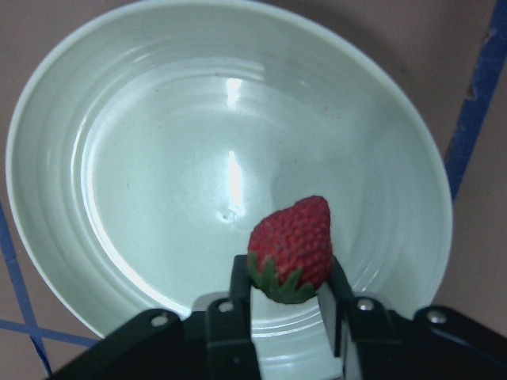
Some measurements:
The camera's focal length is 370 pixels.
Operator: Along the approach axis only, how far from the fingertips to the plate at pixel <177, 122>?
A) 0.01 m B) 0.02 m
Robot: B)
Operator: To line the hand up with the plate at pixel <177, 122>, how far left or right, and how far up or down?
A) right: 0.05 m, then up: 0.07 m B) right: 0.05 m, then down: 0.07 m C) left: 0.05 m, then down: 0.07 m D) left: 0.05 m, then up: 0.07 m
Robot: D)
